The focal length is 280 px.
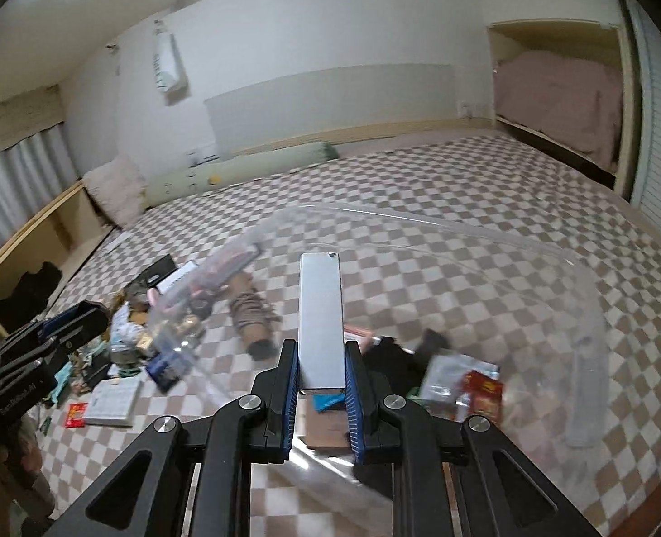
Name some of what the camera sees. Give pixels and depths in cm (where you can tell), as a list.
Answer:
- red packet (484, 390): 26.2 cm
- long silver slab (321, 320): 11.6 cm
- container (586, 329)
- white notepad (115, 401): 35.3 cm

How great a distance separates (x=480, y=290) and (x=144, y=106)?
1488mm

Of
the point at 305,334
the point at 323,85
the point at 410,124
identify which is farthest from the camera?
the point at 410,124

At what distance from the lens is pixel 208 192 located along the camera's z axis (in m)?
1.102

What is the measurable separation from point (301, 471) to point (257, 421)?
0.920 ft

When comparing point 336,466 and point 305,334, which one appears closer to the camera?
point 305,334

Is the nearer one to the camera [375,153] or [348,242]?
[348,242]

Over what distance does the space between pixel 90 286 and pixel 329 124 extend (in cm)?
116.5

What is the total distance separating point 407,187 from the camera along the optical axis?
79.8 centimetres

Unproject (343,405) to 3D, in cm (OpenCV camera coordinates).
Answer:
(1.6, 16.3, 30.6)

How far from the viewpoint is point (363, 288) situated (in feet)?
1.685

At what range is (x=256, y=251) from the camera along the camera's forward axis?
1.107 ft

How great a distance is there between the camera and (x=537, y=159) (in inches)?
32.04

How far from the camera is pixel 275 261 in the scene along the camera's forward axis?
367 mm

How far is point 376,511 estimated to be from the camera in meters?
0.215

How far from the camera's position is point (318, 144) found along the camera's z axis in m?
1.128

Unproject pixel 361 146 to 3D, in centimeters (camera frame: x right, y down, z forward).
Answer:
(14.0, -54.6, 117.0)

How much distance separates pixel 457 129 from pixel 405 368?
1.265 m
